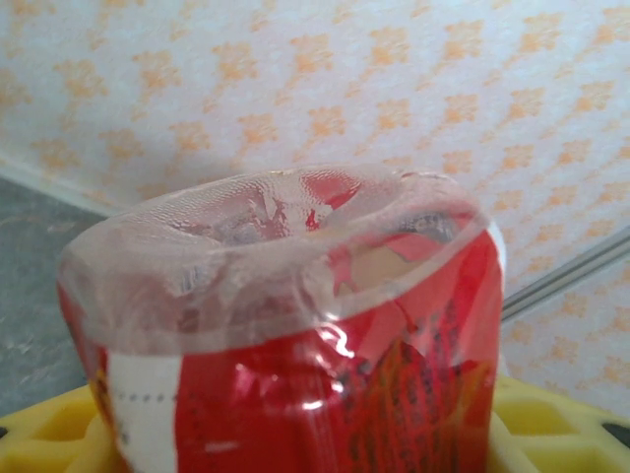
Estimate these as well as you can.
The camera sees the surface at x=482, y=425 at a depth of 6.2 centimetres.
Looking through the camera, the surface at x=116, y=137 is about 52.4 centimetres away.
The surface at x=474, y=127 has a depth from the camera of 56.2 centimetres.
